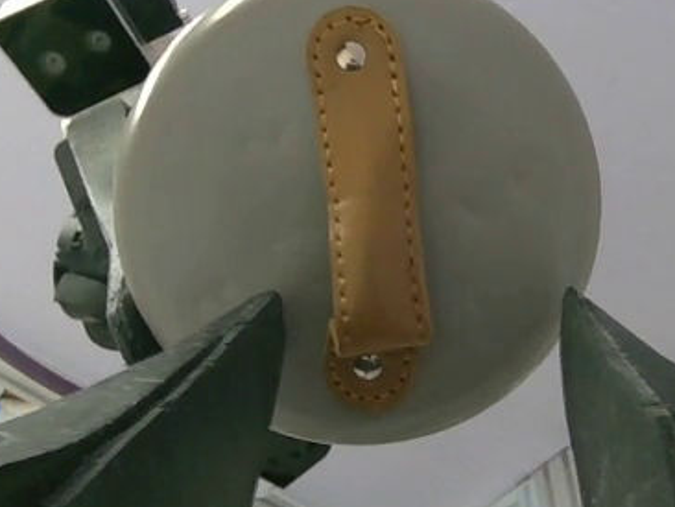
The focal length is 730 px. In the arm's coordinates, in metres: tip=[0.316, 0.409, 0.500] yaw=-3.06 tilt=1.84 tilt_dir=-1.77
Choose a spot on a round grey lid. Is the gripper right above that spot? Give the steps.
Round grey lid: pixel (218, 183)
Going straight down, the gripper lands at: (417, 311)
Error right in the image ≈ -0.007 m
Error up in the image ≈ 0.003 m
Image right, in the arm's axes = (cos(yaw), sin(yaw)) = (cos(-3.06), sin(-3.06)) = (-0.997, -0.082)
Image up, in the arm's axes = (-sin(yaw), cos(yaw)) = (0.082, -0.997)
Move = error right × image right + error up × image up = -0.007 × (-0.997, -0.082) + 0.003 × (0.082, -0.997) = (0.007, -0.002) m
Goal = tip + move = (0.316, 0.409) + (0.007, -0.002) = (0.323, 0.407) m
Distance to move = √(0.007² + (-0.002)²) = 0.007 m
Lined up (within 0.02 m)? 0.007 < 0.02, so yes
